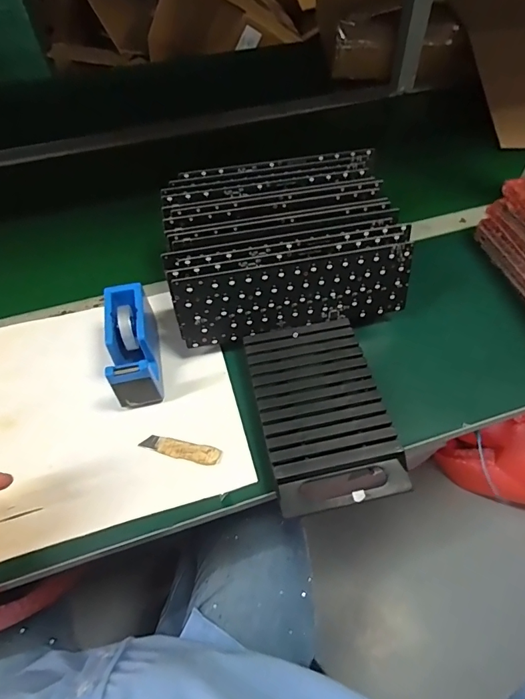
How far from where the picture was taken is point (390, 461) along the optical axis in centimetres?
44.4

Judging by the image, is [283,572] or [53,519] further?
[283,572]

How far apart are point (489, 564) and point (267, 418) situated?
0.94 meters

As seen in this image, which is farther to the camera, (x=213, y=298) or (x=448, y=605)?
(x=448, y=605)

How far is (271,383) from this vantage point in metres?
0.49

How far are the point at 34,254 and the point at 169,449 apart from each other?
0.69 meters

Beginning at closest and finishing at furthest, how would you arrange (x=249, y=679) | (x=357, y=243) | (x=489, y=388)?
(x=249, y=679)
(x=357, y=243)
(x=489, y=388)

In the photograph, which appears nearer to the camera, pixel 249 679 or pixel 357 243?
pixel 249 679

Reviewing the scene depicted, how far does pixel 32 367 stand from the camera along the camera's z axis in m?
0.57

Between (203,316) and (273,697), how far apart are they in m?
0.36

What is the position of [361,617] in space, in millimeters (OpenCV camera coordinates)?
(233, 635, 1009)

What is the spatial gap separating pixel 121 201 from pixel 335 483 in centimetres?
81.0

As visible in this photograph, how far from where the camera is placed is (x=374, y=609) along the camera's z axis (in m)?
1.02

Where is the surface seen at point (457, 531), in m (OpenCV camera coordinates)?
(0.502, 0.467, 1.091)

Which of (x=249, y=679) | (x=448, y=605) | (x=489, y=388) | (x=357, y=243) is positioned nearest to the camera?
(x=249, y=679)

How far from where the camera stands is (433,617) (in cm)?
102.9

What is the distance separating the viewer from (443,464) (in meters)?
1.13

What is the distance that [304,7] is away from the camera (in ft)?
5.17

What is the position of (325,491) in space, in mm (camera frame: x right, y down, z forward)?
(63, 142, 429)

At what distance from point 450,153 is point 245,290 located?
0.62 meters

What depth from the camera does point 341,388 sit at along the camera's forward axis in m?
0.48

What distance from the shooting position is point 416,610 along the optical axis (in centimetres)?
103.2

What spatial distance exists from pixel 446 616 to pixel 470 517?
9.50 inches
